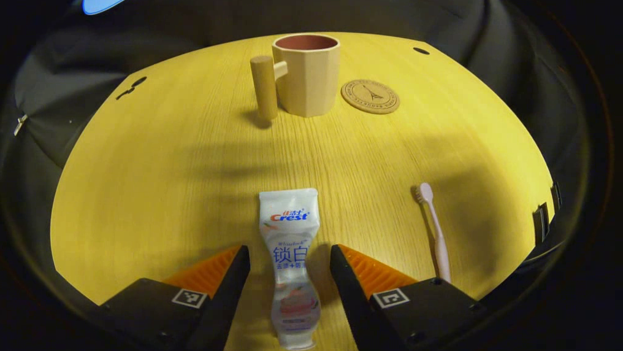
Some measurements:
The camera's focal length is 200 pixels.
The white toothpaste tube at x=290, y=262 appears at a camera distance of 137 millimetres.
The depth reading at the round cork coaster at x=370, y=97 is 263 millimetres.
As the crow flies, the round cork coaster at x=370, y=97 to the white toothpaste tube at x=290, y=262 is 263 millimetres.
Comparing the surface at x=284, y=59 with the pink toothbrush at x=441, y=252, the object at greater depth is the surface at x=284, y=59.
